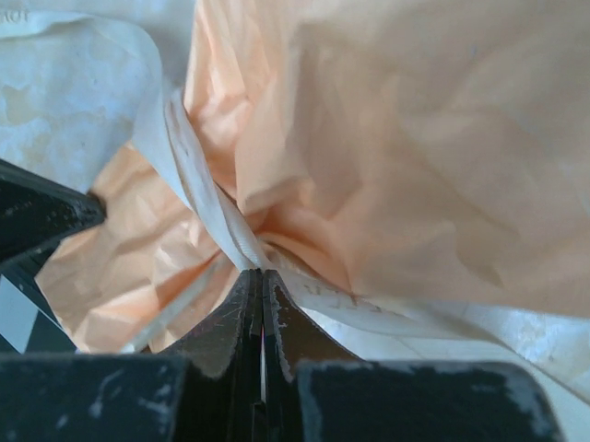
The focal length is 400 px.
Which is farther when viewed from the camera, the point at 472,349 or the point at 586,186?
the point at 472,349

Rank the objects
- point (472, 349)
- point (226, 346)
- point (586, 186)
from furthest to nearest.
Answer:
point (472, 349), point (586, 186), point (226, 346)

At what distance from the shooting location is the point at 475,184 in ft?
0.53

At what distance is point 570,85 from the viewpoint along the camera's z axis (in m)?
0.16

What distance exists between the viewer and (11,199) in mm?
173

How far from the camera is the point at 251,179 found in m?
0.15

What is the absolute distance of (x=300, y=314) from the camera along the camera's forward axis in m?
0.10

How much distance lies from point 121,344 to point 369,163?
13.2 cm

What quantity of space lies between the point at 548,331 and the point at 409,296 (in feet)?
0.19

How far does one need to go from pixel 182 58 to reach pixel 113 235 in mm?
104

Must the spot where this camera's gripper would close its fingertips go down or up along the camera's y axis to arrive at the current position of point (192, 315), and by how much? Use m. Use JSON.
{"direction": "down", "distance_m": 0.019}

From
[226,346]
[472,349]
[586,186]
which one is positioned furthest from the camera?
[472,349]

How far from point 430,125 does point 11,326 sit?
10.09 inches

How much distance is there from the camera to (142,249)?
176 mm

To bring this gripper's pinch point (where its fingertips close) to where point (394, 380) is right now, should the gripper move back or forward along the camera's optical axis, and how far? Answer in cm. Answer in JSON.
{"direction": "back", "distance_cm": 11.6}

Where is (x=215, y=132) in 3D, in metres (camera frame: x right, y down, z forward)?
(-0.034, -0.038, 0.168)

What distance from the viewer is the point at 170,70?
217 millimetres

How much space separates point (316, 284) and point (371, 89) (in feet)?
0.27

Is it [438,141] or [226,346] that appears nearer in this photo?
[226,346]

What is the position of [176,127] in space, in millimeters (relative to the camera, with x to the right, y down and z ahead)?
(-49, -39, 163)

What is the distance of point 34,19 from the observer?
10.08 inches

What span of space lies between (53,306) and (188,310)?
81mm

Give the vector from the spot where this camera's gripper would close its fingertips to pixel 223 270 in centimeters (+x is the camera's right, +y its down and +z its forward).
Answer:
(-1.7, -0.1, 1.6)

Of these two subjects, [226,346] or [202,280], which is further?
[202,280]

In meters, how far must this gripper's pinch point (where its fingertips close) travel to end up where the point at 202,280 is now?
0.03

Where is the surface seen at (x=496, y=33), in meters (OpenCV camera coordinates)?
(0.080, -0.075, 0.164)

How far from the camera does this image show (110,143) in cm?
24.0
